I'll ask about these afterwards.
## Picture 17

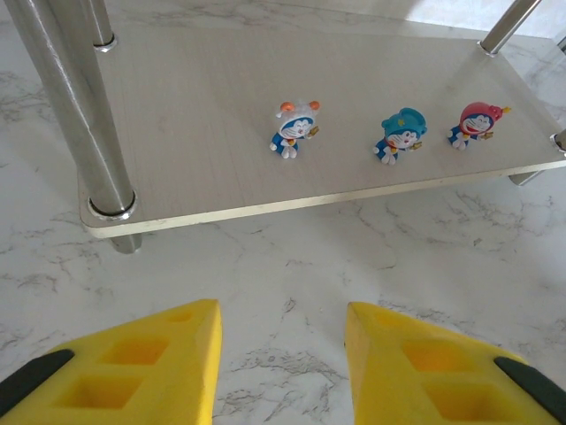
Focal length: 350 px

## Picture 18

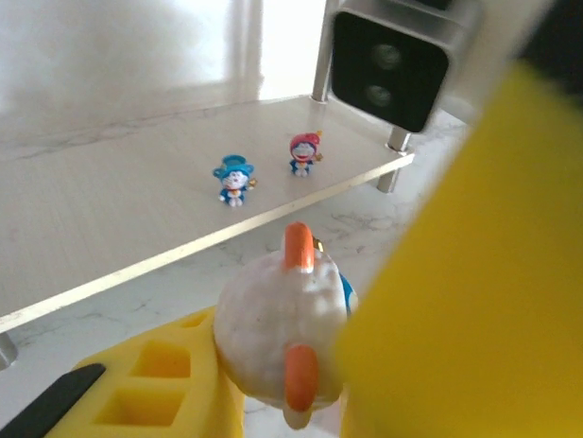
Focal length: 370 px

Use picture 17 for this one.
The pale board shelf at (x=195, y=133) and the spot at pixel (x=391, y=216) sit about 21 cm from each other.
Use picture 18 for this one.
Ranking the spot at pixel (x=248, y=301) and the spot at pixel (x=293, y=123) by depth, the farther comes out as the spot at pixel (x=293, y=123).
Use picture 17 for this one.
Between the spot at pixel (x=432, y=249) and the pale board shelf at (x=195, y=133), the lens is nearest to the pale board shelf at (x=195, y=133).
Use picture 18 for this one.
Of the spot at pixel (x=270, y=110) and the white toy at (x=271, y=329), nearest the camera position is the white toy at (x=271, y=329).
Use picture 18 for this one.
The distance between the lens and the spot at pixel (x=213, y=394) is 6 cm.
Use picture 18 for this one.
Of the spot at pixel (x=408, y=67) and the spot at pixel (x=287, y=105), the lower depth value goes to the spot at pixel (x=408, y=67).
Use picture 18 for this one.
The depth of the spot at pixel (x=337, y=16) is 12 cm.
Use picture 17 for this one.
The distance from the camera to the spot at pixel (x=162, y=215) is 23 cm.
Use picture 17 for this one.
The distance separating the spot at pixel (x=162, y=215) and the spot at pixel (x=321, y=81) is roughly 20 cm.
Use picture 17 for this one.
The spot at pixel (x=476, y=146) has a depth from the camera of 35 cm.
